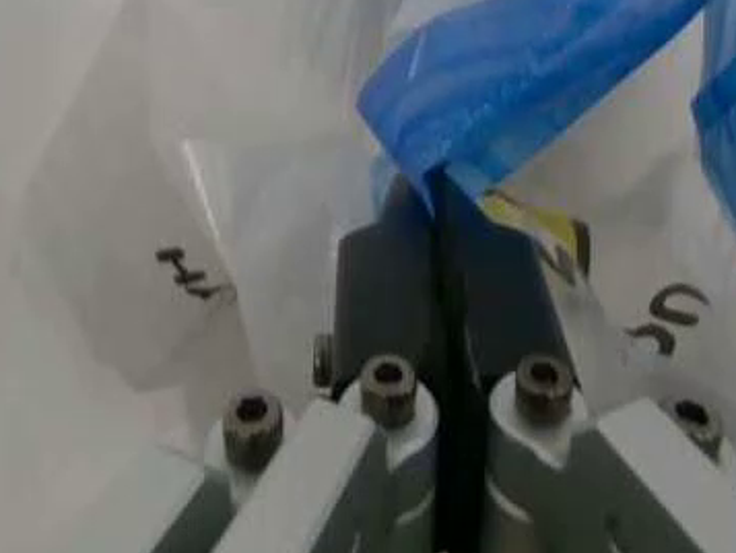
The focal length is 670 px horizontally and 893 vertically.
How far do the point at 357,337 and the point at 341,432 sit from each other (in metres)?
0.021

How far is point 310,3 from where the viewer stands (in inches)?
11.65

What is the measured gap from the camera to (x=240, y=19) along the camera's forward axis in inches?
11.77

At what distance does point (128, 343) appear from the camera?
0.381m

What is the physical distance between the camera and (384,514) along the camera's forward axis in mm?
84

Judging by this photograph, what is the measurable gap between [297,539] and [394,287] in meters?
0.046

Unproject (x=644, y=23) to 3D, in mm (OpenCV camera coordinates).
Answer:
(52, -36, 122)

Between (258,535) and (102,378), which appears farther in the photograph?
(102,378)

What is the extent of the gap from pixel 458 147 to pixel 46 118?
230mm

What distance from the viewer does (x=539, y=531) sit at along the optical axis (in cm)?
8.6

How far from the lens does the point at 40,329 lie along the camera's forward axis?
351 mm

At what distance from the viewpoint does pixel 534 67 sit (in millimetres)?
123

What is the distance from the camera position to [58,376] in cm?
37.4

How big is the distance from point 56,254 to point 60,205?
0.077ft

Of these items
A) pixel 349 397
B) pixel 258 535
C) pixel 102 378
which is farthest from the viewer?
pixel 102 378

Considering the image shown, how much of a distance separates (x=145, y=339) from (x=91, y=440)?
7.0cm

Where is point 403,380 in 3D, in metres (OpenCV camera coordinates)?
(0.005, 0.010, 0.088)

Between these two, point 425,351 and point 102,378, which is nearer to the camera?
point 425,351

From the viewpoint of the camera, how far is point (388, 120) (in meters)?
0.128

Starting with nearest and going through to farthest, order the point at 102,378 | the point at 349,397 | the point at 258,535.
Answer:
the point at 258,535, the point at 349,397, the point at 102,378

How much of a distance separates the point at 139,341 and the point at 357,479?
0.335 meters

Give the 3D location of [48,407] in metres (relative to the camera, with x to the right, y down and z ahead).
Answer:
(-0.183, 0.056, 0.383)
